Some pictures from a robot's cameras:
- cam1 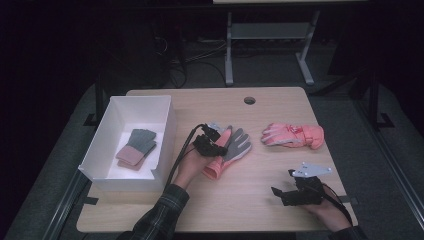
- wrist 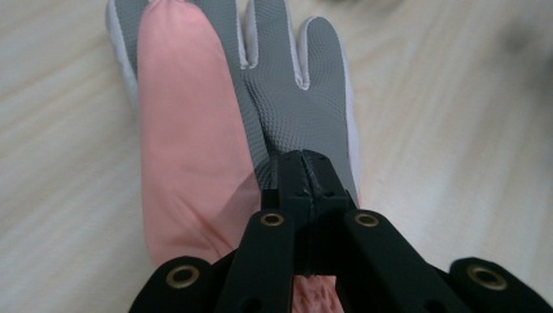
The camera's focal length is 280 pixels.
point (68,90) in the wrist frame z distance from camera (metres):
0.143
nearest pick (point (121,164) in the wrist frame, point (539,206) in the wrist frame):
point (121,164) in the wrist frame
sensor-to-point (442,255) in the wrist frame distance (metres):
0.147
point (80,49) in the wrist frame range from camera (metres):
0.153
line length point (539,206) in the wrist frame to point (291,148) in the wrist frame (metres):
0.163
